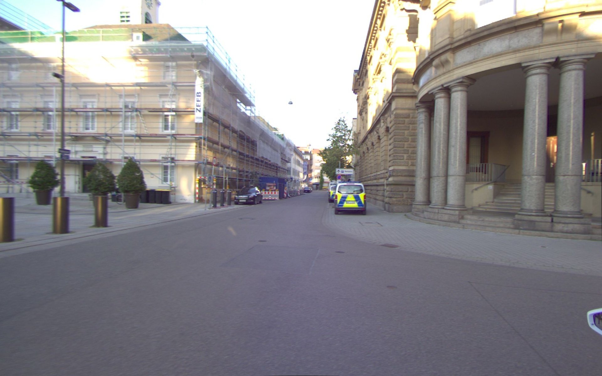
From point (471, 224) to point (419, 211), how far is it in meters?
3.23

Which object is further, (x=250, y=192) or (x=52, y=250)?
(x=250, y=192)

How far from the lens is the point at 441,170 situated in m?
14.0

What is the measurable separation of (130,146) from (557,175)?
28.2 metres

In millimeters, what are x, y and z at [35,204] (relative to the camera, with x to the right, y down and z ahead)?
(-16465, 856, 19016)

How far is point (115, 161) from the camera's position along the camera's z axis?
26.2 meters

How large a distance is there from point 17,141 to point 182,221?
2567cm

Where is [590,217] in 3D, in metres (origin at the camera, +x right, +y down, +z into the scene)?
(10.92, 0.99, 11.75)

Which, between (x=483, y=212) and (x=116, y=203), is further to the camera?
(x=116, y=203)

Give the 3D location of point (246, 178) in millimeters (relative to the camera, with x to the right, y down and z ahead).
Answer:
(-6827, -1372, 37281)

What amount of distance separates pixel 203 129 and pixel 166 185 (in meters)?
6.11

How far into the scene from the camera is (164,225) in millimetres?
10765

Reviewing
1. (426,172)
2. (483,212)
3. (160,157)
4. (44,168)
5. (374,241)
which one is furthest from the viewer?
(160,157)

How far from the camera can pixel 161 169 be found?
85.8 feet

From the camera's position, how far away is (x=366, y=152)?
1434 inches

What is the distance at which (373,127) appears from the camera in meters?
27.1

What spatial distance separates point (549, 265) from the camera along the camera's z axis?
267 inches

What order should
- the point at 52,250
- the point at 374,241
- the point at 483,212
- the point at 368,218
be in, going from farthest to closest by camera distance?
the point at 368,218 → the point at 483,212 → the point at 374,241 → the point at 52,250

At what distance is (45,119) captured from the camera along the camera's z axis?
26.9 meters

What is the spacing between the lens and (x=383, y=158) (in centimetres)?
2432

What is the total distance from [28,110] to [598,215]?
39403 millimetres

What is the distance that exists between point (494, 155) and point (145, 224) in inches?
791

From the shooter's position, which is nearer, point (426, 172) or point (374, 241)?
point (374, 241)
